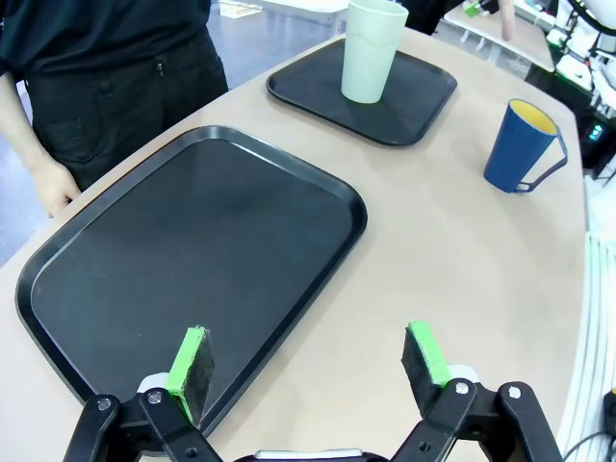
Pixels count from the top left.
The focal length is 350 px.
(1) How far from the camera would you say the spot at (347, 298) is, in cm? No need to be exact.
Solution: 32 cm.
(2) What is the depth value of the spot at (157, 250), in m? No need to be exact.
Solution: 0.33 m.
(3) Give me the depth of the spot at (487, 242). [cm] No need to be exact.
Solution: 38 cm.
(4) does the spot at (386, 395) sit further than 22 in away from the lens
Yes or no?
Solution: No.
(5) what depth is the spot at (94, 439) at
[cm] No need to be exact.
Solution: 7 cm.
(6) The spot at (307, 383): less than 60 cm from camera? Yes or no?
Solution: Yes.
